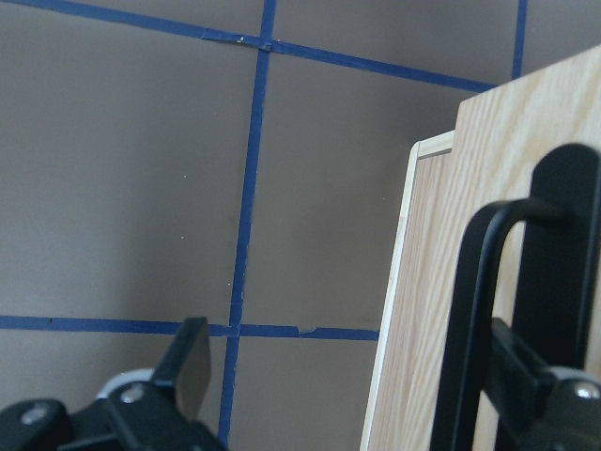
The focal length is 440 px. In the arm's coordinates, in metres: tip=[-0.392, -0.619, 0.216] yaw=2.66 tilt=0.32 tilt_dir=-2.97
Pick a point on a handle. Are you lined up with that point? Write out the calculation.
Handle: pixel (466, 330)
Spot straight below the gripper: (262, 268)
Error right in the picture ~ 0.029 m
Error up in the picture ~ 0.006 m (measured in the arm's xy plane; from this camera angle, the point appears below the landing spot)
Picture right, in the arm's axes = (cos(yaw), sin(yaw)) = (cos(2.66), sin(2.66)) = (-0.886, 0.463)
Picture up, in the arm's axes = (-sin(yaw), cos(yaw)) = (-0.463, -0.886)
Move = error right * picture right + error up * picture up = 0.029 * (-0.886, 0.463) + 0.006 * (-0.463, -0.886) = (-0.028, 0.008) m
New position = tip + move = (-0.392, -0.619) + (-0.028, 0.008) = (-0.420, -0.611) m
Distance to move = sqrt((-0.028)**2 + 0.008**2) = 0.029 m
Lined up (within 0.02 m)? 0.029 >= 0.02, so no
